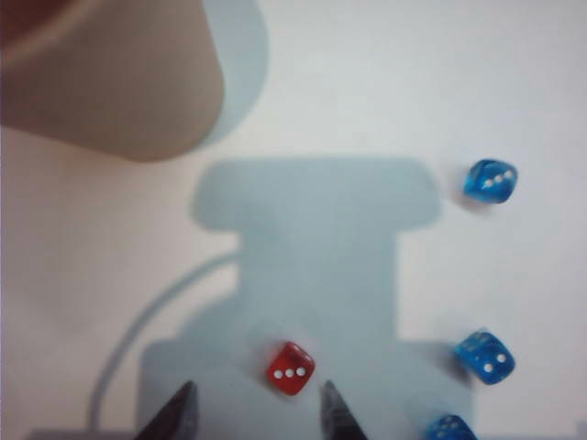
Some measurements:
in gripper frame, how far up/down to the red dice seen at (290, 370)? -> 2.9 cm down.
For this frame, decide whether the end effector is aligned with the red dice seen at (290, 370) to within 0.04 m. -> Yes.
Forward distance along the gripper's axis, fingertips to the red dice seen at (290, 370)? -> 2.6 cm.
